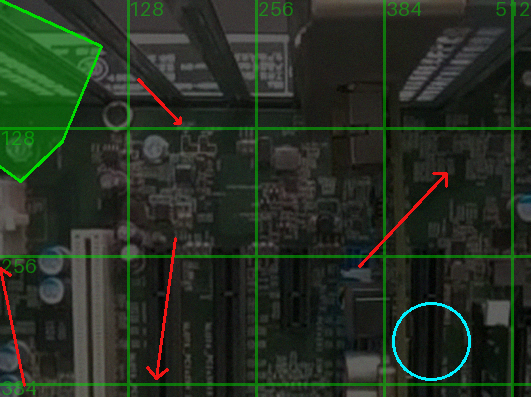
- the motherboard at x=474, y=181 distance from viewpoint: 23.2 centimetres.
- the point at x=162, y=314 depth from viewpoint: 23.2 centimetres.
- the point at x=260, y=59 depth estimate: 18.5 centimetres.
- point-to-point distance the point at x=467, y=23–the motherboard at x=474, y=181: 10.3 centimetres.
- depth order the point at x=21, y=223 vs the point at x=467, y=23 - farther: The point at x=21, y=223.
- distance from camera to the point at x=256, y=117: 23.7 centimetres.
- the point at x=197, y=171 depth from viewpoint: 23.7 centimetres.
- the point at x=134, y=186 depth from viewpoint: 23.7 centimetres.
